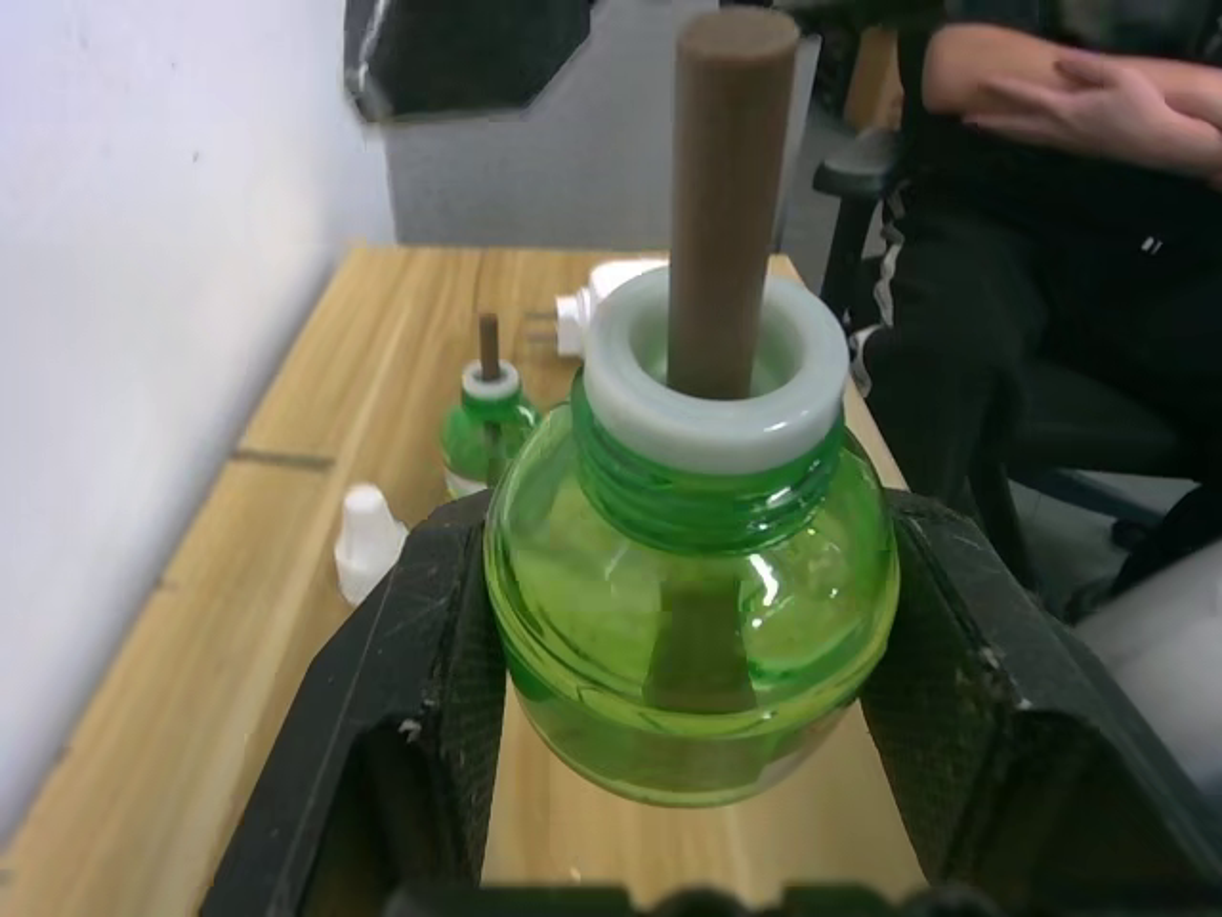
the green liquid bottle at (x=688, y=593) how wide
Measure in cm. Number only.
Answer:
4.0
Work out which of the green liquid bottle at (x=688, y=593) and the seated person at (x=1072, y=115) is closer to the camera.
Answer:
green liquid bottle
